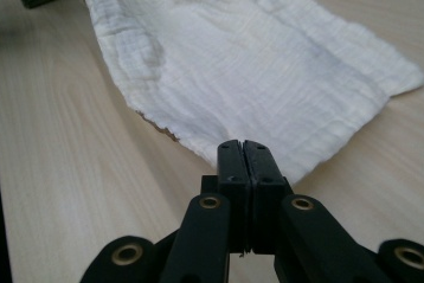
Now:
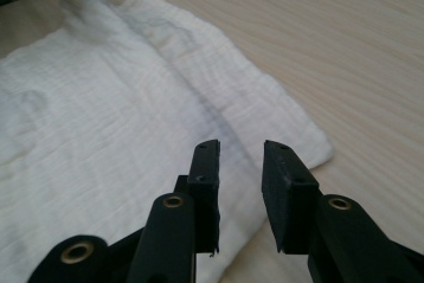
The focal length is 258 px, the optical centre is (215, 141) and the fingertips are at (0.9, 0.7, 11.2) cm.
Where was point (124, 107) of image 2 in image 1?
[230, 47]
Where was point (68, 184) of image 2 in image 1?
[197, 98]
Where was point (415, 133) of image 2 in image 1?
out of view
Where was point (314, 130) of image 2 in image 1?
[406, 63]
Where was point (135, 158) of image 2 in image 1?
[250, 79]
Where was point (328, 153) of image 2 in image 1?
[421, 80]
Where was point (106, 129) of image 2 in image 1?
[218, 64]
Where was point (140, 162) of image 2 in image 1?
[255, 82]
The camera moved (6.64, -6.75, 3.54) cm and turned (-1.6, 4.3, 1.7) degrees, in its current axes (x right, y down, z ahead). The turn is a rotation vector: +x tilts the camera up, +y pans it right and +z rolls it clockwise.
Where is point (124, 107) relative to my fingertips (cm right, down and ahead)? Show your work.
In image 1: (230, 47)
Lens distortion: small
Without the rotation = (230, 47) rotated by (1.6, -4.3, -1.7) degrees = (208, 39)
Parallax in x = 208 - 124 = 84 px
Pixels from centre = 208 - 215 = -7 px
Depth = (focal length * move right - pixels from centre * move ahead) / parallax = (258 * 6.64 - (-7) * 3.54) / 84 = (1713.12 - (-24.78)) / 84 = 1737.9 / 84 = 20.7 cm
Right of the camera = (x - centre x) * depth / focal length = (124 - 215) * 20.7 / 258 = -7.3 cm
Down from the camera = (y - centre y) * depth / focal length = (107 - 141) * 20.7 / 258 = -2.7 cm
From the fingertips = (right, down, depth) - fingertips = (-7.3, -2.7, 20.7) - (0.9, 0.7, 11.2) = (-8.2, -3.4, 9.5) cm
If I closed now, would that point be between the fingertips? no
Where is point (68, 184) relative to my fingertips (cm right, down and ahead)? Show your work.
In image 1: (197, 98)
Lens distortion: small
Without the rotation = (197, 98) rotated by (1.6, -4.3, -1.7) degrees = (176, 91)
Parallax in x = 176 - 68 = 108 px
Pixels from centre = 176 - 215 = -39 px
Depth = (focal length * move right - pixels from centre * move ahead) / parallax = (258 * 6.64 - (-39) * 3.54) / 108 = (1713.12 - (-138.06)) / 108 = 1851.18 / 108 = 17.1 cm
Right of the camera = (x - centre x) * depth / focal length = (68 - 215) * 17.1 / 258 = -9.7 cm
Down from the camera = (y - centre y) * depth / focal length = (184 - 141) * 17.1 / 258 = 2.9 cm
From the fingertips = (right, down, depth) - fingertips = (-9.7, 2.9, 17.1) - (0.9, 0.7, 11.2) = (-10.6, 2.2, 5.9) cm
If I closed now, would that point be between the fingertips? no
